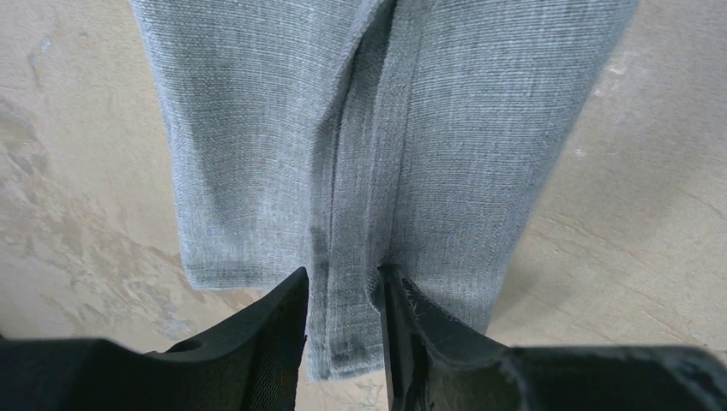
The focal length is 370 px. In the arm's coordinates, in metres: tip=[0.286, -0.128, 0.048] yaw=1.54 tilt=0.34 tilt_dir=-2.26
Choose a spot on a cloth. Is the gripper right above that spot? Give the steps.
Cloth: pixel (369, 116)
Spot straight below the gripper: (366, 233)
Error right in the image ~ -0.002 m
Error up in the image ~ 0.052 m
Image right, in the arm's axes = (cos(yaw), sin(yaw)) = (cos(1.54), sin(1.54)) = (0.031, 1.000)
Image up, in the arm's axes = (-sin(yaw), cos(yaw)) = (-1.000, 0.031)
Move = error right * image right + error up * image up = -0.002 * (0.031, 1.000) + 0.052 * (-1.000, 0.031) = (-0.052, 0.000) m
Goal = tip + move = (0.286, -0.128) + (-0.052, 0.000) = (0.234, -0.128) m
Distance to move = sqrt((-0.052)**2 + 0.000**2) = 0.052 m
Lined up (within 0.02 m)? 0.052 >= 0.02, so no
